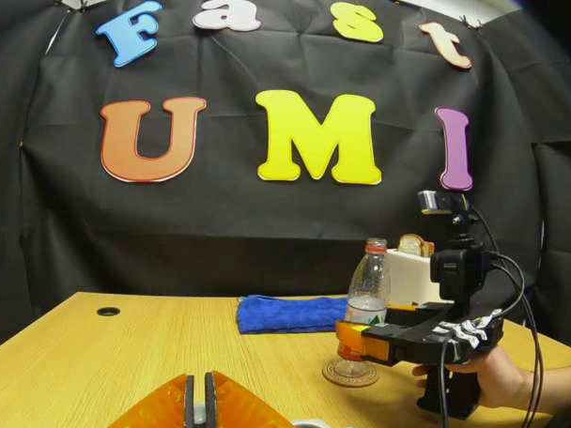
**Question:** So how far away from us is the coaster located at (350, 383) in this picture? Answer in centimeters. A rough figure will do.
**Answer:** 35cm, roughly.

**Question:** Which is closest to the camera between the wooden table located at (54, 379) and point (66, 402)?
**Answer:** The closer one is point (66, 402).

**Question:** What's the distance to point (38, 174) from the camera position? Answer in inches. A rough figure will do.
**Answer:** Roughly 26in from the viewpoint.

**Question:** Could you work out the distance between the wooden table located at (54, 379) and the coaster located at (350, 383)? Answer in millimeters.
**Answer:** Just about 412mm.

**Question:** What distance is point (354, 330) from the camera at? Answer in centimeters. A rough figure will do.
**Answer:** The camera is 33cm from point (354, 330).

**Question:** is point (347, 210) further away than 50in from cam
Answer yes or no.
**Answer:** No.

